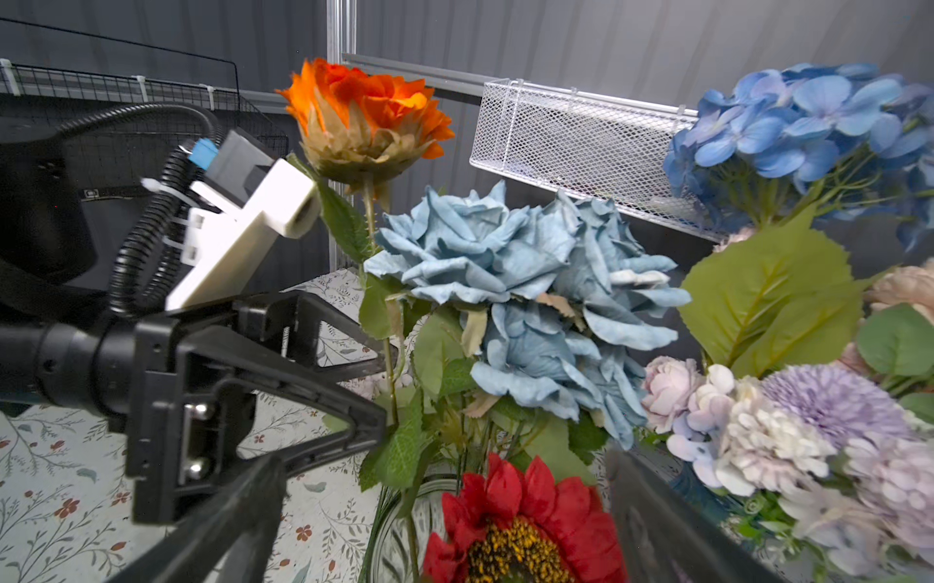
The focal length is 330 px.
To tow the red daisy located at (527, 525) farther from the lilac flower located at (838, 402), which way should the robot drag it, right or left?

left

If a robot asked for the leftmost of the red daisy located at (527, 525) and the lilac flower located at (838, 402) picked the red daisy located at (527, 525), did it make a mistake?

no

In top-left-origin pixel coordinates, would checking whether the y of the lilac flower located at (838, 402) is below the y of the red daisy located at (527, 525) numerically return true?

yes

